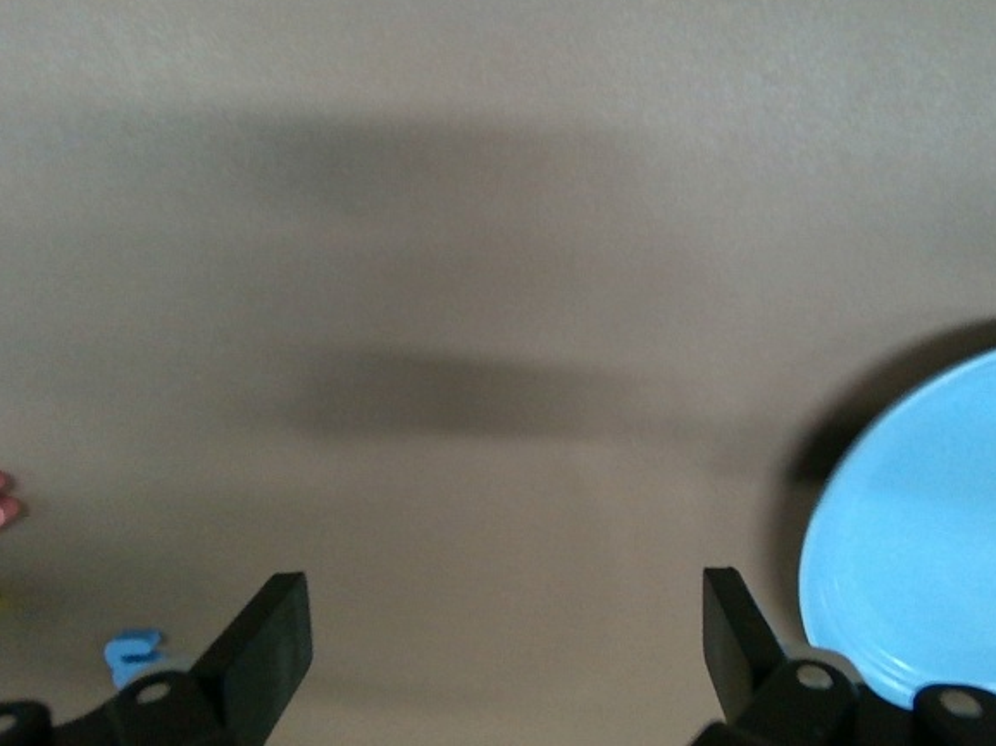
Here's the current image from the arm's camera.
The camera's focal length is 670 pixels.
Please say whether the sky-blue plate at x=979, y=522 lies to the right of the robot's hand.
Yes.

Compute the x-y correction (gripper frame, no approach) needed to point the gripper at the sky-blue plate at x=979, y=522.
18.9 cm to the right, 3.0 cm down.

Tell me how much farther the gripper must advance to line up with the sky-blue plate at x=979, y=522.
About 10.5 cm.

